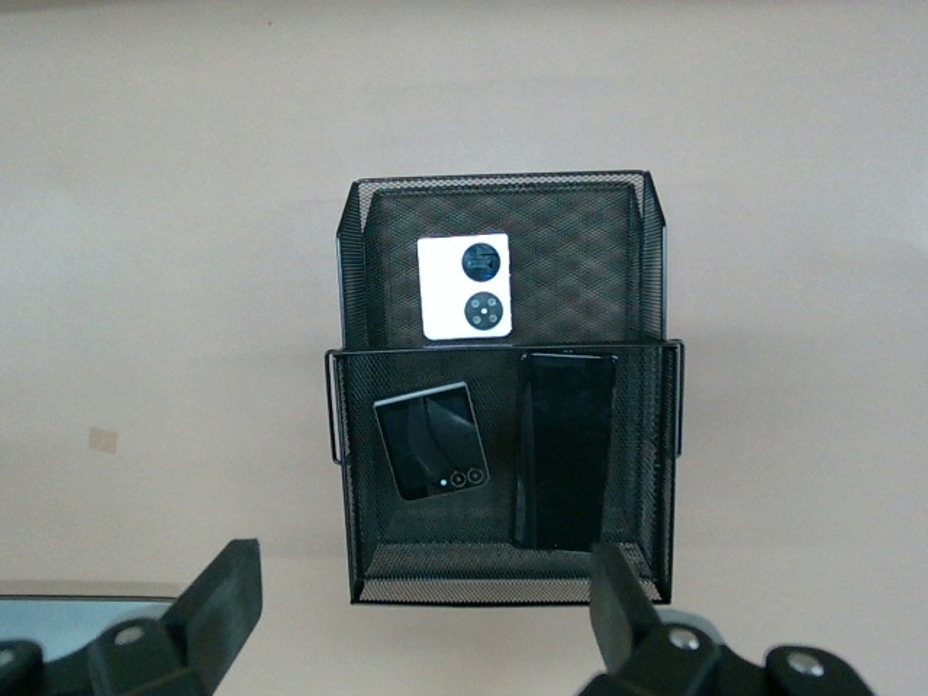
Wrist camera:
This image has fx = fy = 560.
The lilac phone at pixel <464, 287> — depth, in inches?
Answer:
That's 18.2in.
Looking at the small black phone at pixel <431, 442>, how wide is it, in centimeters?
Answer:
That'd be about 7.1cm.
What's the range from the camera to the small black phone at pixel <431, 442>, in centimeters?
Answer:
I'd estimate 42.5cm.
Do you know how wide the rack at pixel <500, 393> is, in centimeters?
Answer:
Best guess: 25.5cm.
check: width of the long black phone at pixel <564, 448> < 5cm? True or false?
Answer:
false
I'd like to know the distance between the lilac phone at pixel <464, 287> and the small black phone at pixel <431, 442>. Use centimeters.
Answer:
Approximately 13.0cm.
